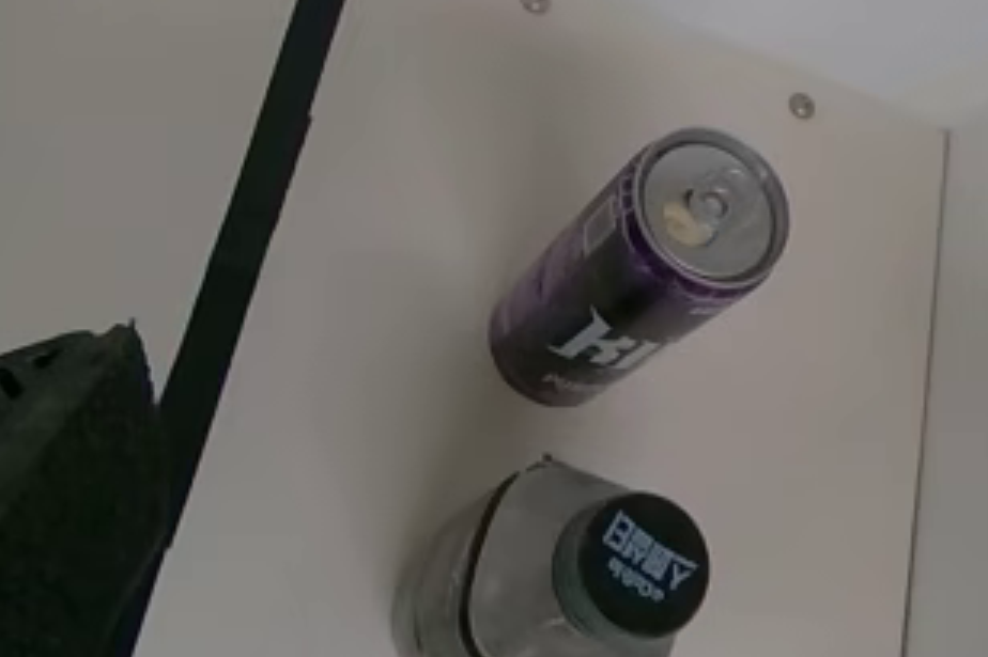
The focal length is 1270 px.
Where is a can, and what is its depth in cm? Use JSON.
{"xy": [633, 267], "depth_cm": 39.3}
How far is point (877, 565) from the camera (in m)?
0.55
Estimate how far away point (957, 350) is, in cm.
58.5
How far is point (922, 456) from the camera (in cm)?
58.1
